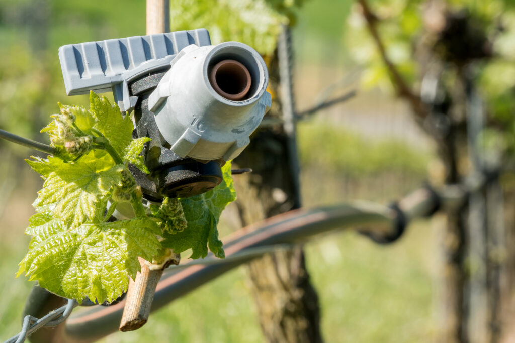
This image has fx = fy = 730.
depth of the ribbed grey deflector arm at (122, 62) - 12 inches
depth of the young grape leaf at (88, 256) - 11 inches
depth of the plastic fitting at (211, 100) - 10 inches
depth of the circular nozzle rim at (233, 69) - 11 inches
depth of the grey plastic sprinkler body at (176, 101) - 11 inches
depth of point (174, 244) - 12 inches
